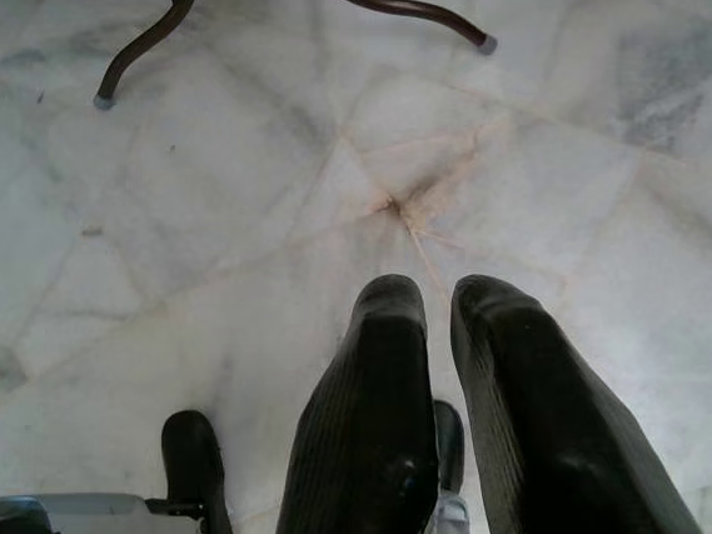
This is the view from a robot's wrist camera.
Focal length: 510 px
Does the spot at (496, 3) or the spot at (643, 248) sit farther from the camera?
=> The spot at (496, 3).
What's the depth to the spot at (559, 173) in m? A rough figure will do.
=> 0.73 m.
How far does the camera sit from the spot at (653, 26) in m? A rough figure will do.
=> 0.80 m.
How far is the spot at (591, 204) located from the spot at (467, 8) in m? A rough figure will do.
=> 0.39 m.
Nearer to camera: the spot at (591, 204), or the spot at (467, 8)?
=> The spot at (591, 204).
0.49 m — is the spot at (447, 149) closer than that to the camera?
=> No.
